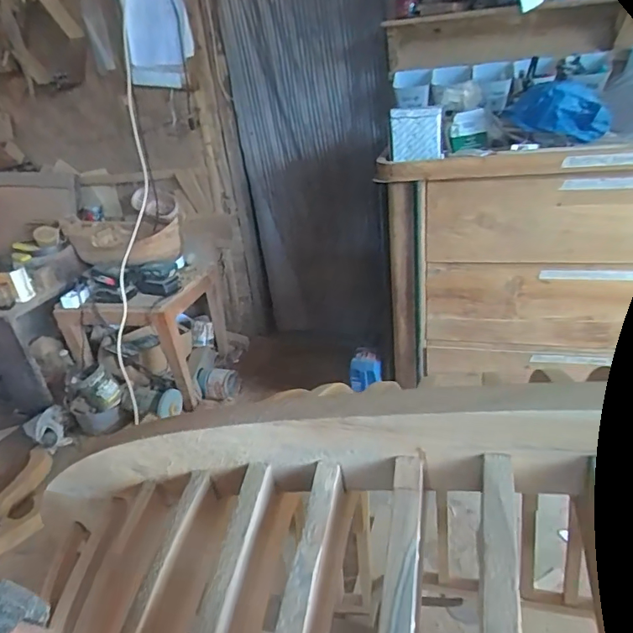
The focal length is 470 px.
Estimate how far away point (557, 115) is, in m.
1.042
